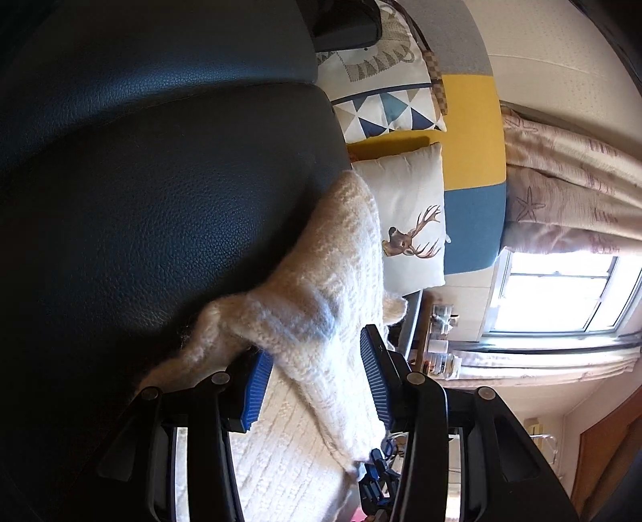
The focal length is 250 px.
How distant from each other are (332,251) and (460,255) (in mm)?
864

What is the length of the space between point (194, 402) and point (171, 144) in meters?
0.10

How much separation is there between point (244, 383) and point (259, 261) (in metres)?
0.07

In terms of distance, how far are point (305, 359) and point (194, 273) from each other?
0.223 ft

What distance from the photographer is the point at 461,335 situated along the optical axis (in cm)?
143.8

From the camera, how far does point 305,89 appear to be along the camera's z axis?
0.17 m

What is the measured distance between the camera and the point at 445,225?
71.1 centimetres

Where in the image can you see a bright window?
(562, 292)

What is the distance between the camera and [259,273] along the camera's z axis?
0.13 metres

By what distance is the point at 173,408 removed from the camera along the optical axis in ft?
0.21

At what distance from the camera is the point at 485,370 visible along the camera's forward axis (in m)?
1.27

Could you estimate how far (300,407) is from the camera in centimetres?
15.7

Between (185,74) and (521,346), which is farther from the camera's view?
(521,346)

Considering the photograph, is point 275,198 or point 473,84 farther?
point 473,84

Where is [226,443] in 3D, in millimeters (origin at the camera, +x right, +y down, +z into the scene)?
(-26, 51, 55)

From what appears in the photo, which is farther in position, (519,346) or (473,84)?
(519,346)

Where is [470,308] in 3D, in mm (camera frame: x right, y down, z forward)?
(927, 241, 1271)

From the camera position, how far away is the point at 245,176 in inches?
4.81
